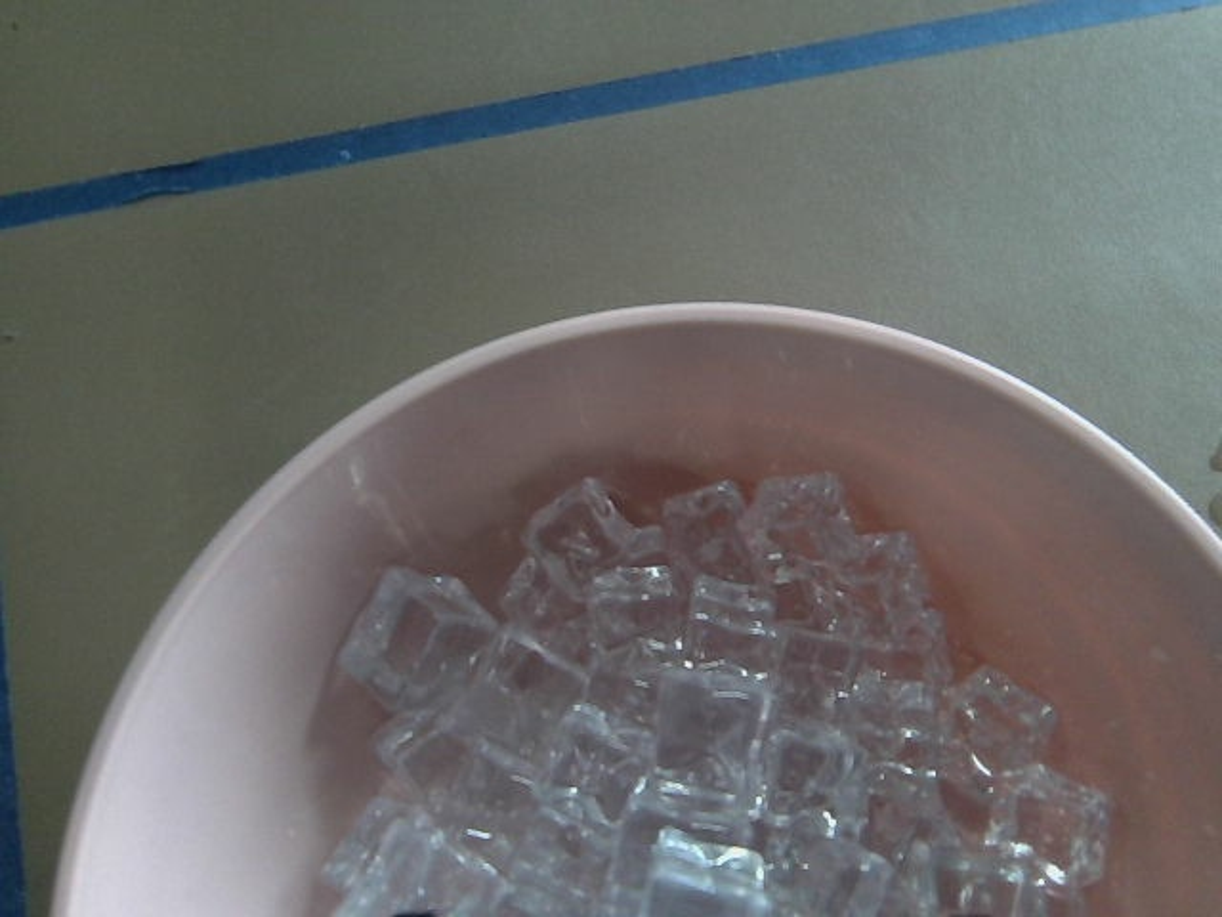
How far should the jaws open to grab the ice @ x=417, y=639? Tell me briefly.

Maybe 1.0 inches.

the depth at the ice @ x=417, y=639? Tell me briefly.

It's 7.7 inches away.

